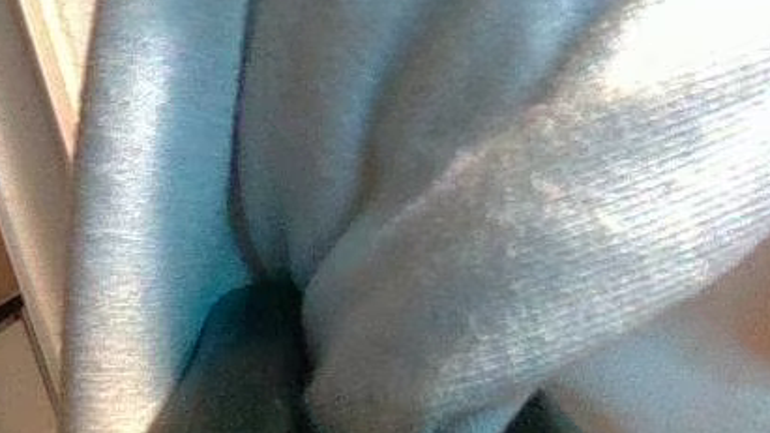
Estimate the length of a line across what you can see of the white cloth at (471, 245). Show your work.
Real span: about 6.4 cm
Endpoints: (74, 245), (755, 245)
Span in pixels = 755 - 74 = 681 px
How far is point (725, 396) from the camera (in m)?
0.085
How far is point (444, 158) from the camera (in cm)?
6.5
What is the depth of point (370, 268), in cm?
6.9
